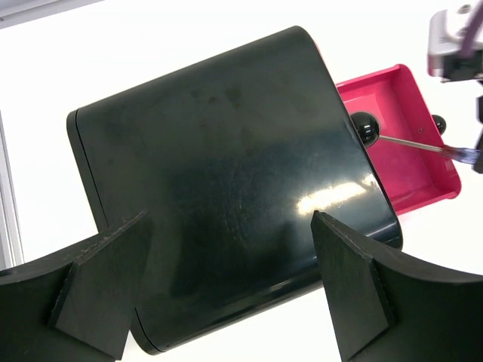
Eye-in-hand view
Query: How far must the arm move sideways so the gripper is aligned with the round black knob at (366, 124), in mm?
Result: right 101 millimeters
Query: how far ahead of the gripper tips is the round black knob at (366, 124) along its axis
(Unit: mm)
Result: 96 millimeters
